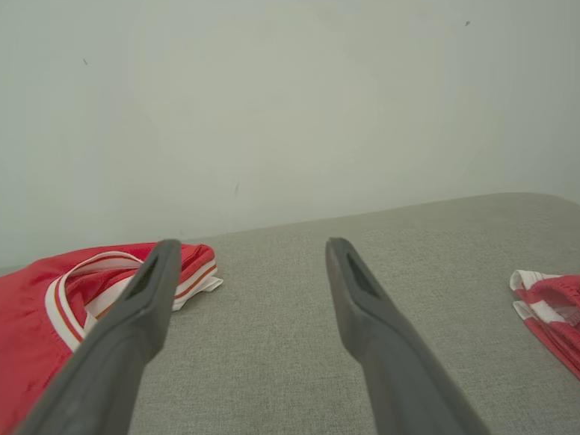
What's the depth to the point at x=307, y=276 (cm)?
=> 34.7 centimeters
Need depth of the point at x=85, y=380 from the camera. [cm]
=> 6.2 centimeters
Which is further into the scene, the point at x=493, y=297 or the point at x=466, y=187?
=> The point at x=466, y=187
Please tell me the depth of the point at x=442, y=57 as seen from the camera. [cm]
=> 52.8 centimeters
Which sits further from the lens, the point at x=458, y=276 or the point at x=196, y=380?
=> The point at x=458, y=276
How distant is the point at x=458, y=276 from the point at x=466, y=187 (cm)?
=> 34.2 centimeters
